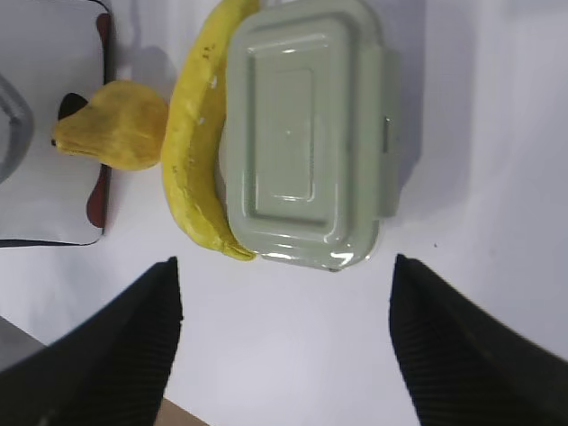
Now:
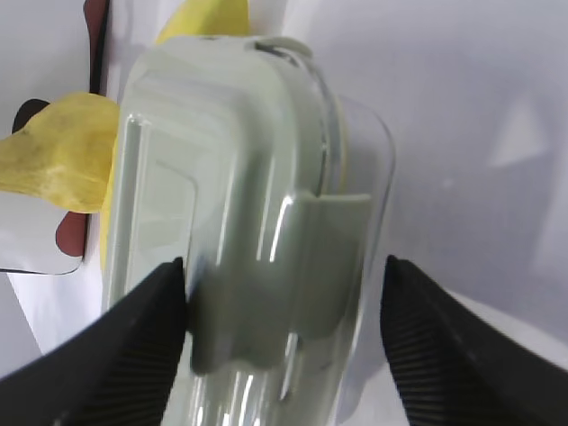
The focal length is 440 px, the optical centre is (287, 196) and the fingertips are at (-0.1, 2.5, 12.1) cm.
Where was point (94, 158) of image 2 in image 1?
[147, 119]
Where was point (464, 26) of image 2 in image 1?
out of view
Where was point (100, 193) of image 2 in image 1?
[149, 147]
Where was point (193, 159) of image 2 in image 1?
[306, 58]
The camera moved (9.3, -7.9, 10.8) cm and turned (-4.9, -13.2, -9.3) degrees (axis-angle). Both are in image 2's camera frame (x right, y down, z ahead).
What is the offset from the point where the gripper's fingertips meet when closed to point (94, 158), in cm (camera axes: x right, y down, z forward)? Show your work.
Match in image 1: (147, 119)
Lens distortion: small
Corrected for the turn = (147, 119) rotated by (4.9, 13.2, 9.3) degrees = (267, 70)
Shift in x = 267 - 94 = 173 px
Pixels from centre = 267 - 287 = -20 px
Depth = (focal length * move right - pixels from centre * move ahead) / shift = (440 * 9.3 - (-20) * 10.8) / 173 = (4092 - (-216)) / 173 = 4308 / 173 = 24.9 cm
Right of the camera = (x - centre x) * depth / focal length = (94 - 287) * 24.9 / 440 = -10.9 cm
Down from the camera = (y - centre y) * depth / focal length = (158 - 196) * 24.9 / 440 = -2.2 cm
Offset = (right, down, depth) - fingertips = (-10.9, -2.2, 24.9) - (-0.1, 2.5, 12.1) = (-10.8, -4.7, 12.8) cm
If I closed now, would that point be between the fingertips? no
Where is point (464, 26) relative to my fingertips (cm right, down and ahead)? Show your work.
Match in image 1: out of view, so can't triangulate
Depth by eye ≈ 12.5 cm
Right of the camera = (x - centre x) * depth / focal length = (464 - 287) * 12.5 / 440 = 5.0 cm
Down from the camera = (y - centre y) * depth / focal length = (26 - 196) * 12.5 / 440 = -4.8 cm
Offset = (right, down, depth) - fingertips = (5.0, -4.8, 12.5) - (-0.1, 2.5, 12.1) = (5.1, -7.3, 0.4) cm
If I closed now, would that point be between the fingertips? no
